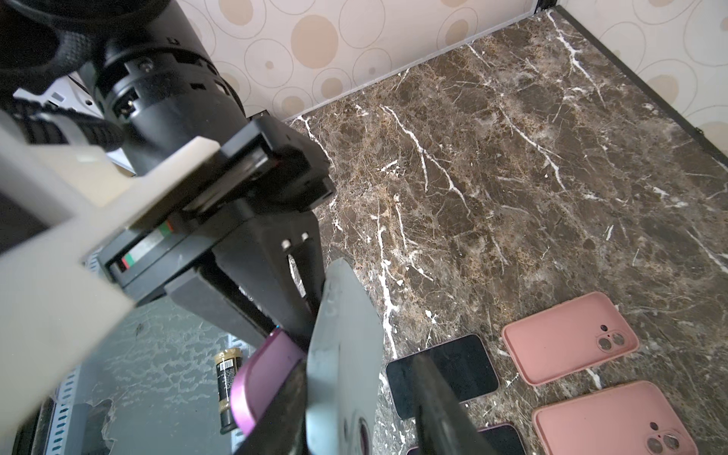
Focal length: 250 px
The forward offset of the pink phone case at pixel (559,342) from the gripper's fingertips along the approach axis is 178 millimetres.
To grasp the pink phone case at pixel (559,342), the jaws have to slide right.
